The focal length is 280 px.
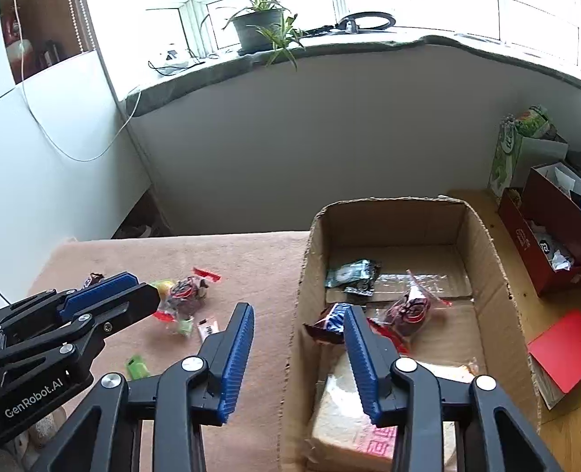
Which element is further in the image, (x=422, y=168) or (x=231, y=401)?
(x=422, y=168)

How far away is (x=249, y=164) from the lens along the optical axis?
30.64 inches

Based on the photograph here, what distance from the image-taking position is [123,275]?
0.511ft

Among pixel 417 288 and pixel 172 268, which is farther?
pixel 172 268

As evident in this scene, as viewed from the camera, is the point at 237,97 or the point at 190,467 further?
the point at 237,97

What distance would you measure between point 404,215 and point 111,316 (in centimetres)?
27.6

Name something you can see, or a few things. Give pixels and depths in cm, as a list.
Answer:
- box (488, 247): 20.9 cm
- flat bread pack (349, 425): 14.9 cm
- red-wrapped sweet (412, 308): 20.9 cm
- green packet (351, 274): 27.1 cm

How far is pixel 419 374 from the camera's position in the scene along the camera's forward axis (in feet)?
0.225

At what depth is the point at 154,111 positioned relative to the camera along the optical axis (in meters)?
0.684

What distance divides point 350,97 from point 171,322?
2.020ft

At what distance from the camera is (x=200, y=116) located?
0.688m

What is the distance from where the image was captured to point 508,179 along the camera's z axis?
57.9 centimetres

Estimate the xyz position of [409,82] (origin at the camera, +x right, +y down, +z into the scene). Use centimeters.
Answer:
(28.7, -37.5, 55.6)

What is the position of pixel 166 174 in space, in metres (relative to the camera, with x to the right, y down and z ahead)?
(-0.406, -0.203, 0.838)

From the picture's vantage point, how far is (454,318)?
0.737 feet

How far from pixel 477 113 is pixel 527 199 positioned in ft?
0.857

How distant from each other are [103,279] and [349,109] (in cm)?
64.0

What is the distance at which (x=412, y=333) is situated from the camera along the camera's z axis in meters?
0.203
